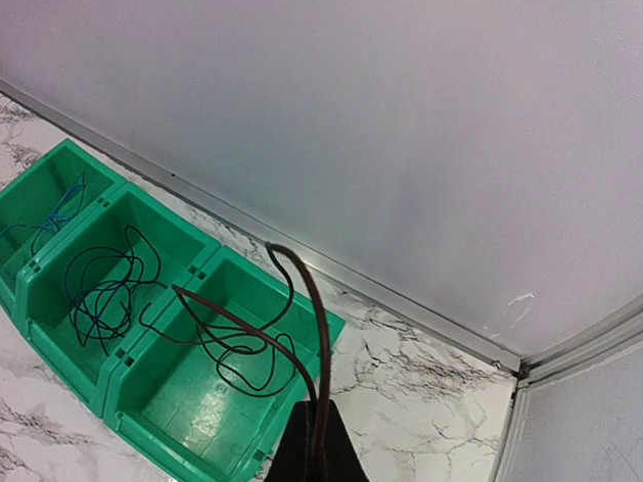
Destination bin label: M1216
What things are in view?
There are three bins, several thin cables, a dark gripper, a marble-patterned surface and grey panels.
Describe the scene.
Three open bins stand side by side on a white marble-patterned surface, next to a plain grey panel. Thin cables lie loosely coiled in the bins. A dark gripper at the bottom edge holds a cable that loops up in front of the camera.
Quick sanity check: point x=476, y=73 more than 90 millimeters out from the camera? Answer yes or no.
yes
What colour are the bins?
The bins are green.
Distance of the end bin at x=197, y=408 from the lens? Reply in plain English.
276 millimeters or so.
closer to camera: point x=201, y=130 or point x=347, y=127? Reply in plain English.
Closer: point x=347, y=127
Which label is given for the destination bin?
The destination bin label is M1216.
